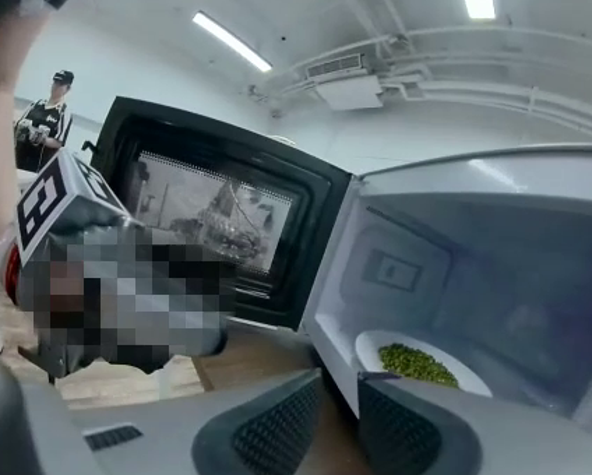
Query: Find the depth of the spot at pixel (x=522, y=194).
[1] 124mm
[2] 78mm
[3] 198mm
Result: [2]
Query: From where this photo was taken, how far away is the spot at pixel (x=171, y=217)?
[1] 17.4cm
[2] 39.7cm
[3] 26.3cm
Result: [3]
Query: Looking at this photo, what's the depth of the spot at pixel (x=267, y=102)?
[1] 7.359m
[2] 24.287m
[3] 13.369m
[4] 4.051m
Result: [4]
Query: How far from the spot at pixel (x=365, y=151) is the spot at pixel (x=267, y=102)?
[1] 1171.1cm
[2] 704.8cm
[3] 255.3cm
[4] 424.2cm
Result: [3]
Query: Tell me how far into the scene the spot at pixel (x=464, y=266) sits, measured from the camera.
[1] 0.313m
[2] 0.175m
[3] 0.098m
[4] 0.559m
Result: [1]
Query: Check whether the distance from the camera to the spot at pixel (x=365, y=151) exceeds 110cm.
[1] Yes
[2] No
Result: [1]
